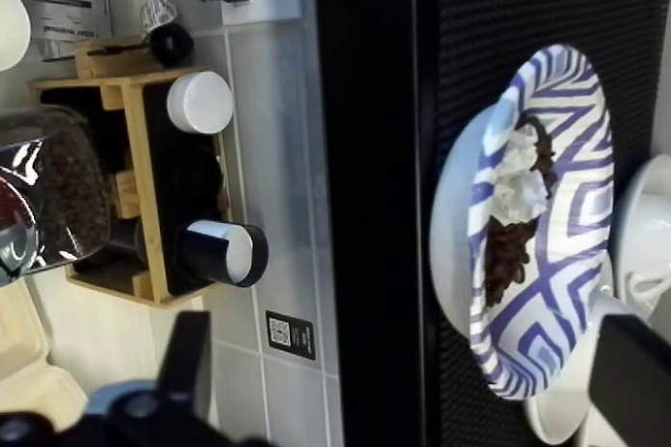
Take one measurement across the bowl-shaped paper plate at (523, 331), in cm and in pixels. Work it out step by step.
Physical size ≈ 13.8 cm
Opposite edges: (492, 390), (550, 47)
Size in pixels = √((550 - 492)² + (390 - 47)²) = 348 px
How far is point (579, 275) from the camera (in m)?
0.355
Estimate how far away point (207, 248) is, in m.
0.766
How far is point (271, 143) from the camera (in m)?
0.793
